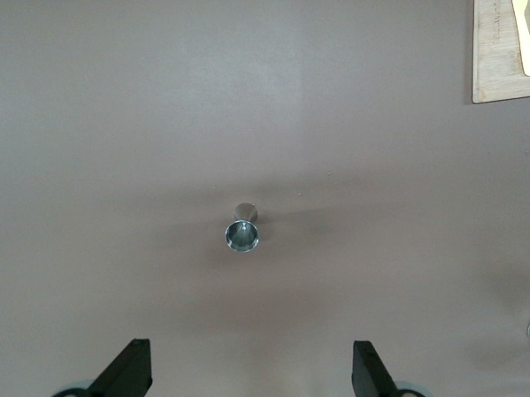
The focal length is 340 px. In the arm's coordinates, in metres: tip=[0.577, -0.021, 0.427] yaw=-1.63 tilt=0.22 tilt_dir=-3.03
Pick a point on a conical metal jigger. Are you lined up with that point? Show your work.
Conical metal jigger: at (241, 234)
Where the gripper would land: (258, 176)
Offset right in the picture ≈ -0.026 m
Offset up in the picture ≈ -0.065 m
Picture right, in the arm's axes = (cos(yaw), sin(yaw)) = (cos(-1.63), sin(-1.63)) = (-0.059, -0.998)
Picture up, in the arm's axes = (-sin(yaw), cos(yaw)) = (0.998, -0.059)
Move = offset right × picture right + offset up × picture up = -0.026 × (-0.059, -0.998) + (-0.065) × (0.998, -0.059) = (-0.063, 0.030) m
Goal = tip + move = (0.577, -0.021) + (-0.063, 0.030) = (0.514, 0.009) m
Distance to move = √((-0.063)² + 0.030²) = 0.070 m
Lined up (within 0.02 m)? 0.070 ≥ 0.02, so no
